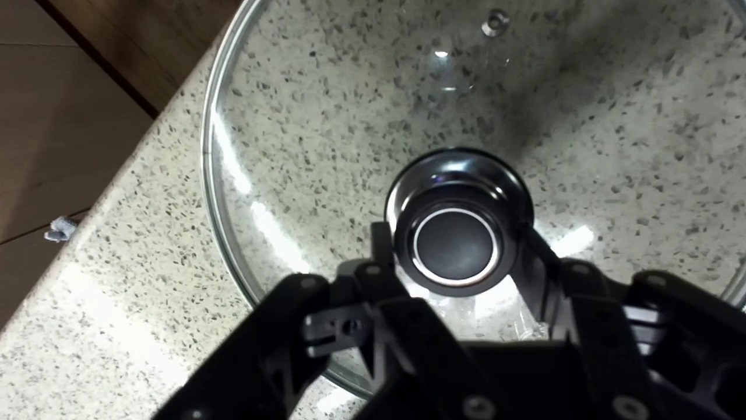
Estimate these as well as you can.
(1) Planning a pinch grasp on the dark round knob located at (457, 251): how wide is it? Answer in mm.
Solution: Best guess: 31 millimetres.
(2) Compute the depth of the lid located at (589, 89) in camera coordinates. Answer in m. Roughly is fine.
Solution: It's roughly 0.18 metres from the lens.
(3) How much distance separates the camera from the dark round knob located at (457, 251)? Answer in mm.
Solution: Its depth is about 160 millimetres.
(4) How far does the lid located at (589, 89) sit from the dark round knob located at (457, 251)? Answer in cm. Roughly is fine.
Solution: Somewhere around 9 centimetres.
